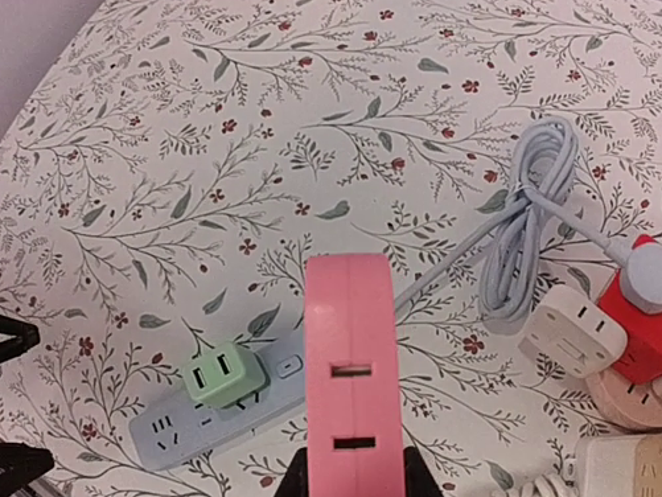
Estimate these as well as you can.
Between the spot at pixel (374, 124) and the spot at pixel (558, 353), the more distant from the lens is the spot at pixel (374, 124).
Between the spot at pixel (441, 484) and the spot at pixel (291, 183), the one that lies farther from the camera is the spot at pixel (291, 183).
The depth of the spot at pixel (350, 428) is 7.3 cm.
The camera sees the spot at pixel (447, 193) at a depth of 34.9 cm.
